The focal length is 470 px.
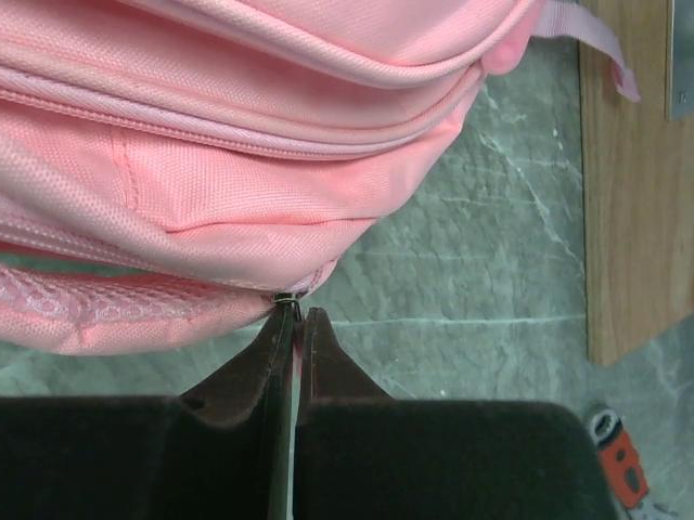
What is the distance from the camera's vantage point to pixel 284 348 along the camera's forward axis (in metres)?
0.11

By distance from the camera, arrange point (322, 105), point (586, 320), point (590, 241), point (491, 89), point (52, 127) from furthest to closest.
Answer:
1. point (586, 320)
2. point (590, 241)
3. point (491, 89)
4. point (322, 105)
5. point (52, 127)

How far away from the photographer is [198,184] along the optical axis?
0.13 m

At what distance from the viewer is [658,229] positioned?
0.36m

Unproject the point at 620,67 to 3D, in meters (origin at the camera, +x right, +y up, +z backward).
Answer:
(0.165, 0.117, -0.292)

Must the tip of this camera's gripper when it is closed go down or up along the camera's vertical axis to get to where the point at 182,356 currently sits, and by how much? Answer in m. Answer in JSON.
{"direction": "down", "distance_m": 0.028}

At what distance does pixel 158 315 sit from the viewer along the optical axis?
12.0 cm

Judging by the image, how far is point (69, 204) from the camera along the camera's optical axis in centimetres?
9.3

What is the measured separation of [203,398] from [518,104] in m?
0.27

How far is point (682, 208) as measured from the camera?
365 mm

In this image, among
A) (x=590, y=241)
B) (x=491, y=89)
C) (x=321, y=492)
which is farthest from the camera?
(x=590, y=241)

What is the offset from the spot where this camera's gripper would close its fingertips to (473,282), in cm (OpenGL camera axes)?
(9.3, 0.4, -15.0)

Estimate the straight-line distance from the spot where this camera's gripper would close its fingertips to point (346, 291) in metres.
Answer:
0.11

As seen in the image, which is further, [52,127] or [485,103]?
[485,103]

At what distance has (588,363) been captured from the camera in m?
0.38

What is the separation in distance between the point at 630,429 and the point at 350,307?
33.1 cm

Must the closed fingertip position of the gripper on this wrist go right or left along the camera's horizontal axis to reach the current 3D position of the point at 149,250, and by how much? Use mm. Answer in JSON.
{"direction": "left", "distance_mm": 31}

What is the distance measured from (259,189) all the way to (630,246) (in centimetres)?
31.1

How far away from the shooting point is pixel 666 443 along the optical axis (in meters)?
0.47

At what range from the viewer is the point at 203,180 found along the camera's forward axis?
12.7cm

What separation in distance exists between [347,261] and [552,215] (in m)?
0.15

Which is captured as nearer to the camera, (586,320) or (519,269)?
(519,269)

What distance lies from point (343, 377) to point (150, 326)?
59 mm

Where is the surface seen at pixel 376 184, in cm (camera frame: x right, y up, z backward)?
(1.0, 2.5, -15.6)

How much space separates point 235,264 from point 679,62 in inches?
13.36

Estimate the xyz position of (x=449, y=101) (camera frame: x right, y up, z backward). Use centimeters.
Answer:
(3.3, 5.2, -15.6)

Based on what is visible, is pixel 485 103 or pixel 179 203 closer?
pixel 179 203
